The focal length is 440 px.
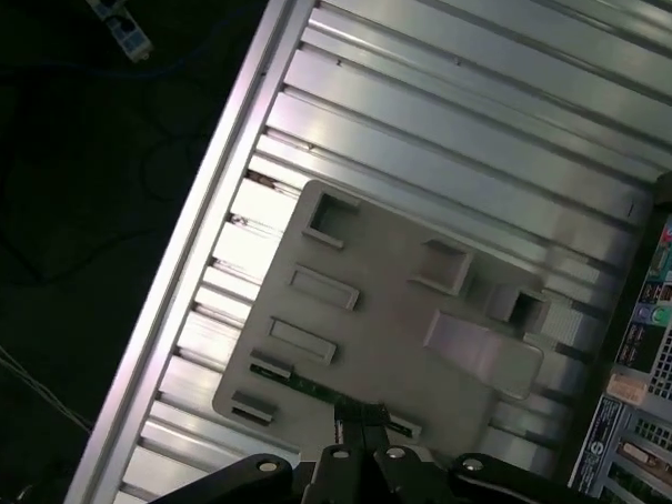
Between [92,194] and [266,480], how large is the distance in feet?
4.117

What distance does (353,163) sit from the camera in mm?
375

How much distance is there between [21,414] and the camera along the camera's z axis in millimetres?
1153

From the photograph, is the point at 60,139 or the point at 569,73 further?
the point at 60,139

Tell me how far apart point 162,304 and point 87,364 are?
0.983 metres

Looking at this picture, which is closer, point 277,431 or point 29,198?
point 277,431

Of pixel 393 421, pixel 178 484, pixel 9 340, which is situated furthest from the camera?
pixel 9 340

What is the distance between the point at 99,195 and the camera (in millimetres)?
1164

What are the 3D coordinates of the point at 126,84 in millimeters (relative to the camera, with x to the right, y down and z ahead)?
(-566, -450, 1173)

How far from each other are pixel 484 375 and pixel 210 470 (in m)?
0.254

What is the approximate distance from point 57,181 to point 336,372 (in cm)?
113.0

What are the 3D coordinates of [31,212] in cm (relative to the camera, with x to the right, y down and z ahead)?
(-81.1, -10.5, 115.5)

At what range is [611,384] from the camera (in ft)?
1.144

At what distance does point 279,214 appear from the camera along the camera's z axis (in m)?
0.369

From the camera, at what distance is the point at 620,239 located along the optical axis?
1.240 ft

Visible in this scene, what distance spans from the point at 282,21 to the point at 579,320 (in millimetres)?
361

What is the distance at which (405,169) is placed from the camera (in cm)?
37.4

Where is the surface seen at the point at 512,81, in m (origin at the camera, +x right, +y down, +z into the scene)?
(0.153, -0.148, 0.380)

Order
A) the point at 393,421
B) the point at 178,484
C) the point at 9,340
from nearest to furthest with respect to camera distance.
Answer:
the point at 393,421 < the point at 178,484 < the point at 9,340

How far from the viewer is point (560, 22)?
382 millimetres

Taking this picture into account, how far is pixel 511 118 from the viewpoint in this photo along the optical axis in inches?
14.90

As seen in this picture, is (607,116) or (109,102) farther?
(109,102)

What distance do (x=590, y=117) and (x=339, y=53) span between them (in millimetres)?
228
